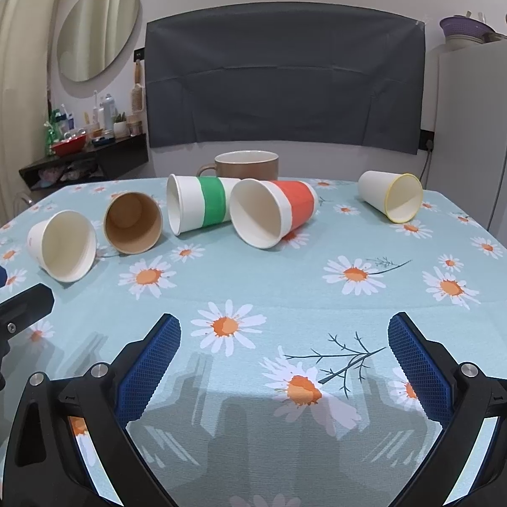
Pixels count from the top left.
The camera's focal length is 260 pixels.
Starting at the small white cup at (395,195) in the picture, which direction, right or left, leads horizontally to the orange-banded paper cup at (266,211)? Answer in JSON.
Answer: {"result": "left"}
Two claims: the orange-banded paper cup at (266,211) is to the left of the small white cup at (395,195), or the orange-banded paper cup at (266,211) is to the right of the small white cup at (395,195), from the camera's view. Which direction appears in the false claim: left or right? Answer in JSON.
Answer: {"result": "right"}
